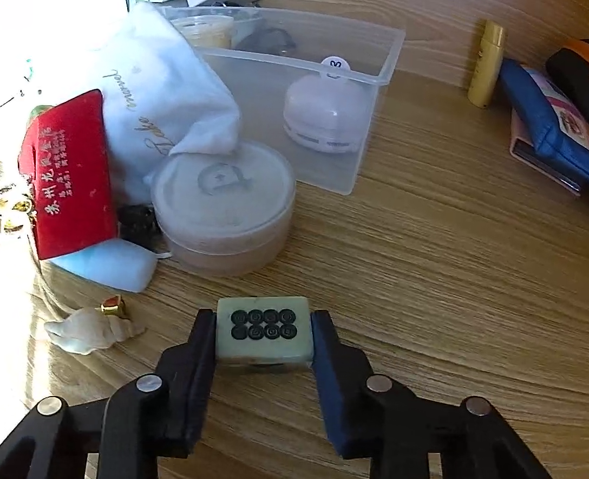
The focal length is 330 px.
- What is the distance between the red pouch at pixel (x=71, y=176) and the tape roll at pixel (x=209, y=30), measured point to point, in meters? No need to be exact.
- 0.17 m
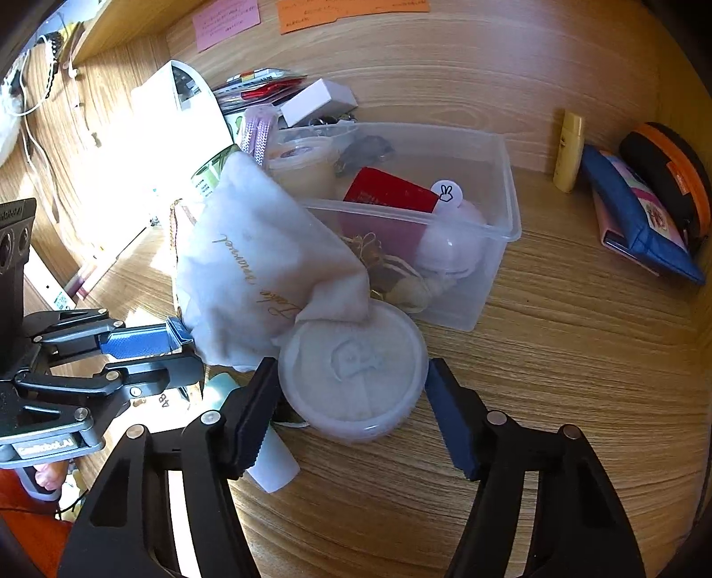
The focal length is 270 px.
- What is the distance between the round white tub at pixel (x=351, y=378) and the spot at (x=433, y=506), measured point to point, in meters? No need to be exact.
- 0.07 m
